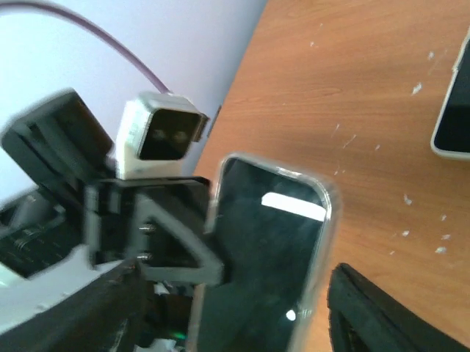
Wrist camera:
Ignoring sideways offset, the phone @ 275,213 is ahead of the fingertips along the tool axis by 4 centimetres.
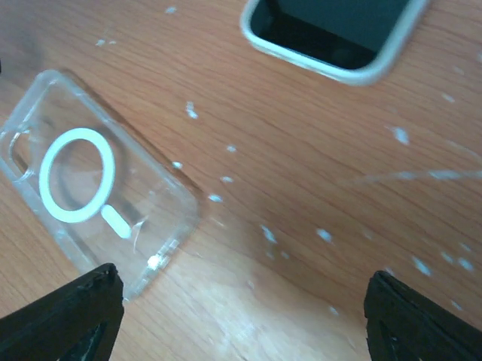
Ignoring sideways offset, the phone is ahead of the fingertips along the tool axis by 7 centimetres.
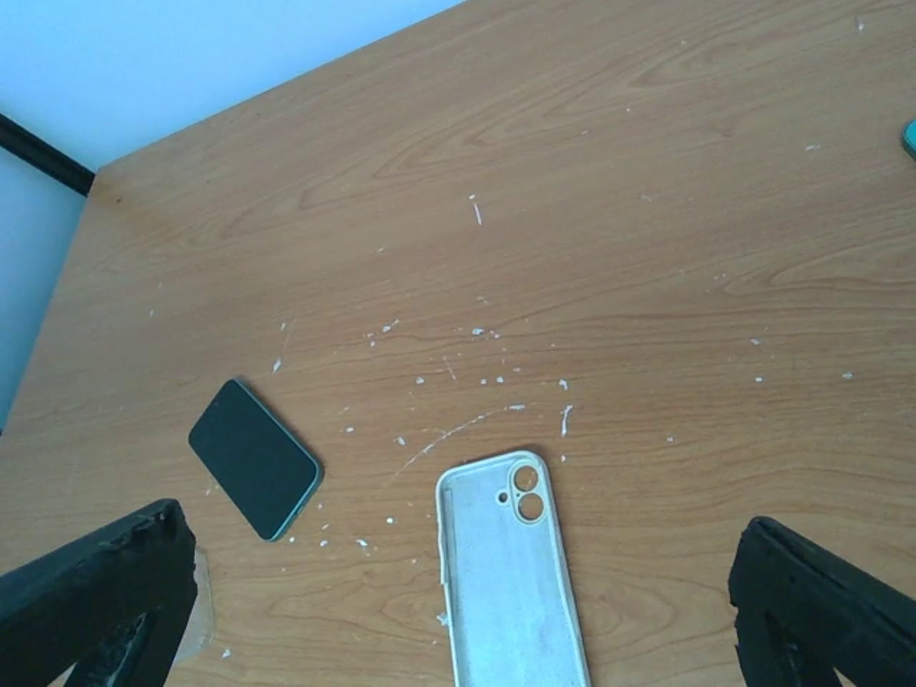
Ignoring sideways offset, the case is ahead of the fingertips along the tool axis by 15 centimetres.
